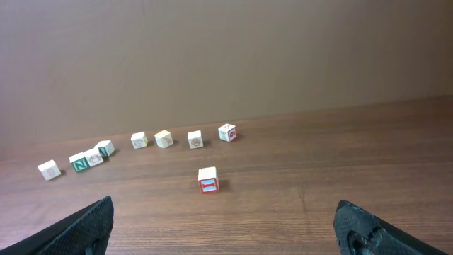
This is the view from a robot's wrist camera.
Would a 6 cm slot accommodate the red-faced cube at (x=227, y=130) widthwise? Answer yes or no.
yes
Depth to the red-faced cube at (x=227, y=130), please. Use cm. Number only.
51.8
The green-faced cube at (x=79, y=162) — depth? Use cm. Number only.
51.0
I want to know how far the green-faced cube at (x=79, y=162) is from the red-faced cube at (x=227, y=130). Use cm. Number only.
33.9
